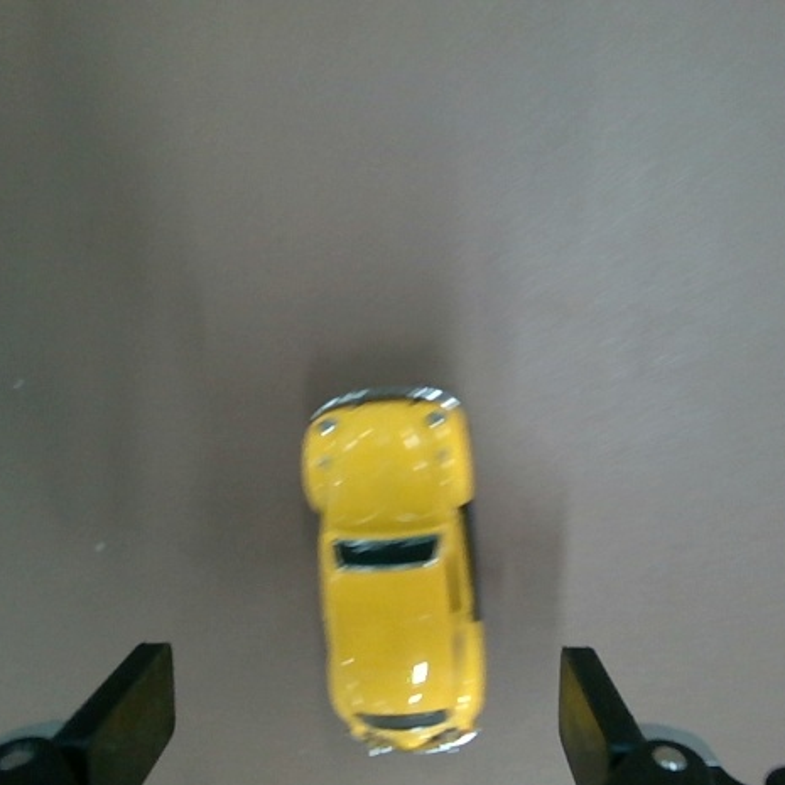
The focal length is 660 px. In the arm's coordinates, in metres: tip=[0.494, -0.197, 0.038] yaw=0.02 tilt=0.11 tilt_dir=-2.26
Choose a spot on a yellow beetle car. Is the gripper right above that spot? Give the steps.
Yellow beetle car: at (389, 454)
Spot straight below the gripper: (374, 638)
Gap right in the image ≈ 0.004 m
Gap up in the image ≈ 0.049 m
Image right, in the arm's axes = (cos(yaw), sin(yaw)) = (cos(0.02), sin(0.02)) = (1.000, 0.020)
Image up, in the arm's axes = (-sin(yaw), cos(yaw)) = (-0.020, 1.000)
Move = gap right * image right + gap up * image up = 0.004 * (1.000, 0.020) + 0.049 * (-0.020, 1.000) = (0.003, 0.049) m
New position = tip + move = (0.494, -0.197) + (0.003, 0.049) = (0.497, -0.148) m
Distance to move = sqrt(0.003^2 + 0.049^2) = 0.049 m
Lined up (within 0.02 m)? 0.049 >= 0.02, so no
